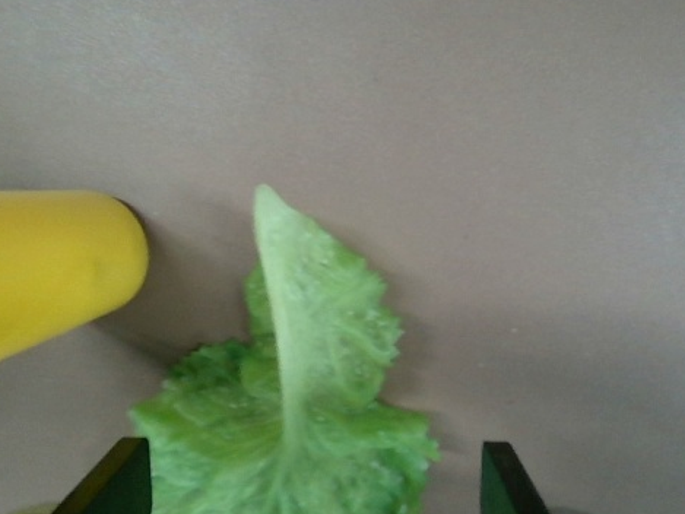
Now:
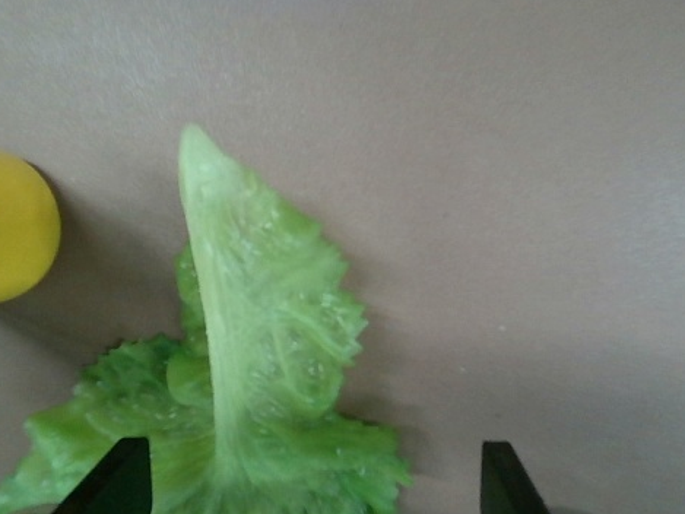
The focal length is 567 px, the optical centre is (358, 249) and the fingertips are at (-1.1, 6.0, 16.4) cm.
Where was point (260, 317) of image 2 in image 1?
[318, 331]
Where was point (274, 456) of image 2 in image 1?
[329, 438]
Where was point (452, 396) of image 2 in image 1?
[473, 387]
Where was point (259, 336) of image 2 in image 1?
[317, 345]
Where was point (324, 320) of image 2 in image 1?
[369, 331]
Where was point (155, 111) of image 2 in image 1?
[222, 156]
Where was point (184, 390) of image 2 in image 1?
[255, 386]
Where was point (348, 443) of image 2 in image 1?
[388, 427]
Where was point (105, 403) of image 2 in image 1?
[189, 395]
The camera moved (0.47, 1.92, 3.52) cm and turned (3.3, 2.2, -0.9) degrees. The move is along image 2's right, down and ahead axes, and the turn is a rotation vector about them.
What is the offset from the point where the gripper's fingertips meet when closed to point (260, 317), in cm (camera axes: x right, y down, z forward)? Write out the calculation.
Same point in image 1: (318, 331)
Lens distortion: small
With the camera's turn undone = (318, 331) rotated by (-3.3, -2.2, 0.9) degrees = (294, 364)
Shift in y = 364 - 317 = 47 px
Pixels from centre = 364 - 249 = 115 px
Depth = (focal length * move down - pixels from centre * move ahead) / shift = (567 * 1.92 - 115 * 3.52) / 47 = (1088.64 - 404.8) / 47 = 683.84 / 47 = 14.5 cm
Right of the camera = (x - centre x) * depth / focal length = (260 - 358) * 14.5 / 567 = -2.5 cm
Down from the camera = (y - centre y) * depth / focal length = (317 - 249) * 14.5 / 567 = 1.7 cm
Offset = (right, down, depth) - fingertips = (-2.5, 1.7, 14.5) - (-1.1, 6.0, 16.4) = (-1.4, -4.3, -1.9) cm
Between the fingers? no
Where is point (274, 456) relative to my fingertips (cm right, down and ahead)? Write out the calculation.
Same point in image 1: (329, 438)
Lens distortion: small
With the camera's turn undone = (329, 438) rotated by (-3.3, -2.2, 0.9) degrees = (303, 475)
Shift in x = 303 - 274 = 29 px
Pixels from centre = 303 - 358 = -55 px
Depth = (focal length * move right - pixels from centre * move ahead) / shift = (567 * 0.47 - (-55) * 3.52) / 29 = (266.49 - (-193.6)) / 29 = 460.09 / 29 = 15.9 cm
Right of the camera = (x - centre x) * depth / focal length = (274 - 358) * 15.9 / 567 = -2.4 cm
Down from the camera = (y - centre y) * depth / focal length = (456 - 249) * 15.9 / 567 = 5.8 cm
Offset = (right, down, depth) - fingertips = (-2.4, 5.8, 15.9) - (-1.1, 6.0, 16.4) = (-1.3, -0.2, -0.5) cm
Between the fingers? yes
